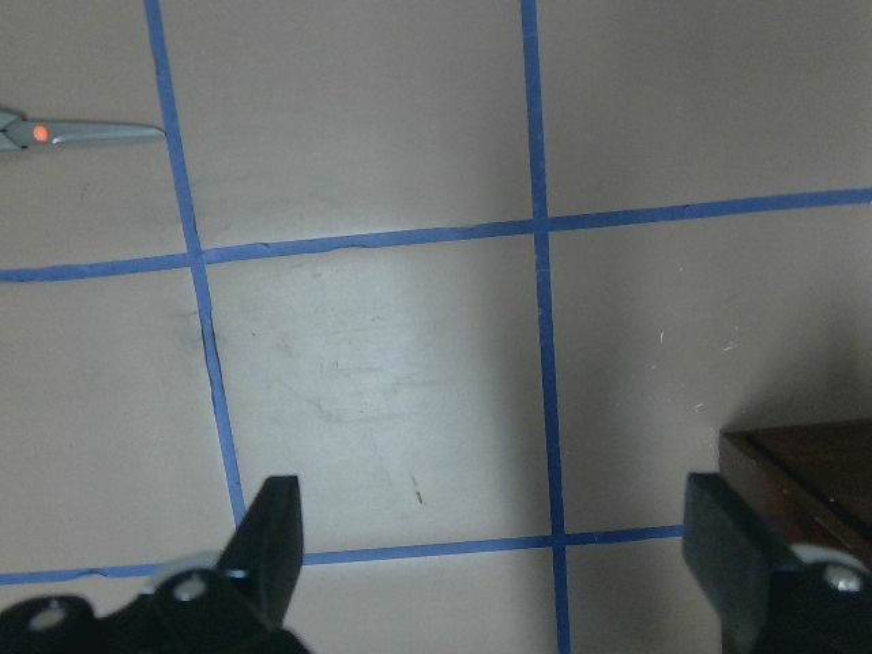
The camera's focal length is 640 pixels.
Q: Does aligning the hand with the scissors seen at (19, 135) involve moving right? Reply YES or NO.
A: NO
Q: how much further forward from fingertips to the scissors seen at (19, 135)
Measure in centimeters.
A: I'd say 28.2 centimeters.
